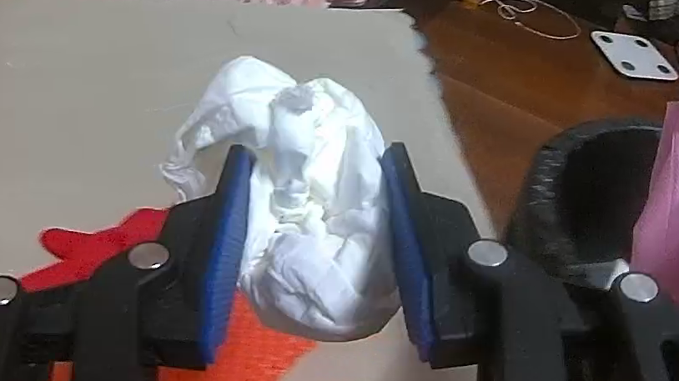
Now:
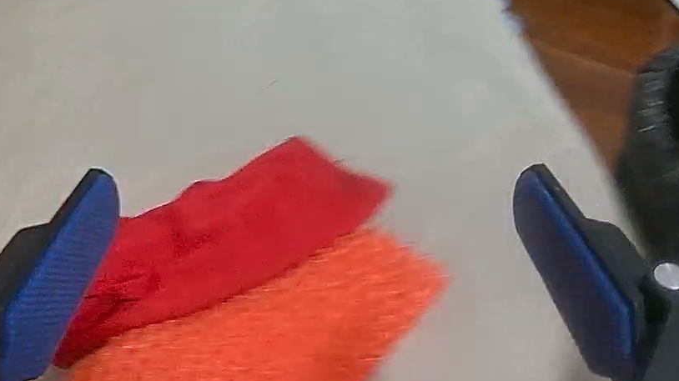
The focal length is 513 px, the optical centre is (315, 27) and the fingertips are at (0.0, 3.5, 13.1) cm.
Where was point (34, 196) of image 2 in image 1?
[1, 206]
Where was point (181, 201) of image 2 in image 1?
[126, 226]
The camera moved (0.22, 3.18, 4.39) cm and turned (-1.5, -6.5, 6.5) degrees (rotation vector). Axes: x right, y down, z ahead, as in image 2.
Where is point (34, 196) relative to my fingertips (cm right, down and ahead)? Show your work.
Same point in image 1: (1, 206)
Lens distortion: too large to triangulate
Depth ≈ 25.8 cm
Right of the camera ≈ -16.6 cm
Down from the camera ≈ 10.0 cm
From the fingertips = (right, down, depth) − fingertips = (-16.6, 10.0, 25.8) − (0.0, 3.5, 13.1) = (-16.6, 6.5, 12.7) cm
If I closed now, would that point be between the fingertips? no
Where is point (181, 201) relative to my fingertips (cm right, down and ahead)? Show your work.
Same point in image 1: (126, 226)
Lens distortion: too large to triangulate
Depth ≈ 24.0 cm
Right of the camera ≈ -6.7 cm
Down from the camera ≈ 8.7 cm
From the fingertips = (right, down, depth) − fingertips = (-6.7, 8.7, 24.0) − (0.0, 3.5, 13.1) = (-6.7, 5.2, 10.9) cm
If I closed now, would that point be between the fingertips? no
